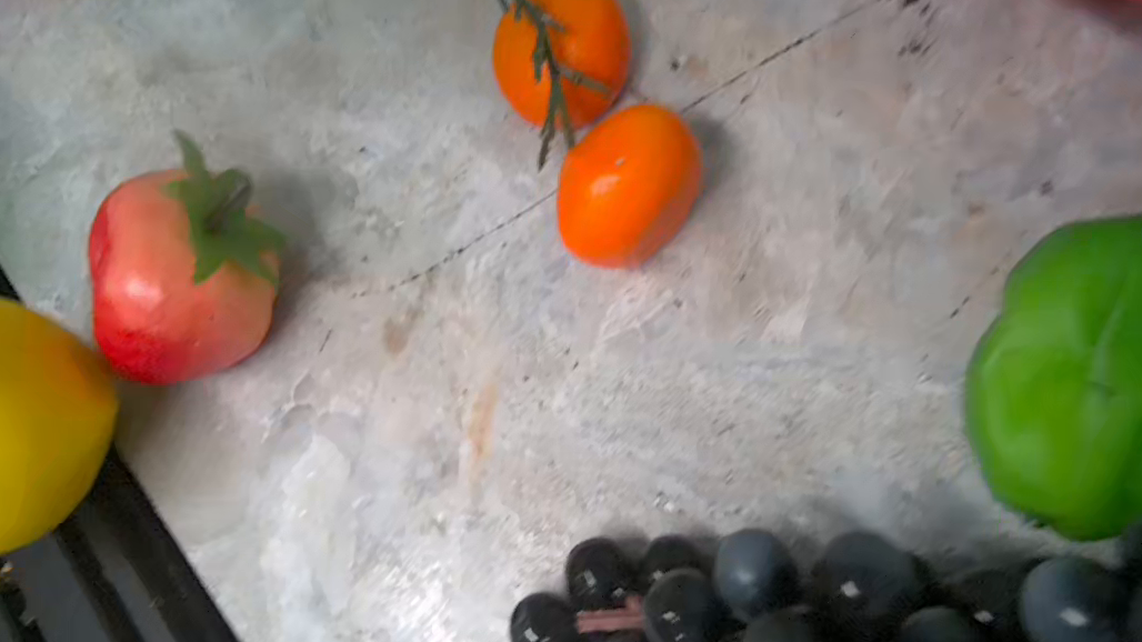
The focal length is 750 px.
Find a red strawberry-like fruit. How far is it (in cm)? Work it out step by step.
Location: (179, 294)
Edge pixels: (98, 347), (251, 212)
Size in pixels = √((251 - 98)² + (347 - 212)²) = 204 px
Real size ≈ 5.9 cm
Distance = focal length × real size / size in pixels = 750 × 5.9 / 204 = 21.7 cm
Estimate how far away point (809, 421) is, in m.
0.196
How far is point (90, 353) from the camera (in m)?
0.235
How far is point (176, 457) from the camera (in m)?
0.255
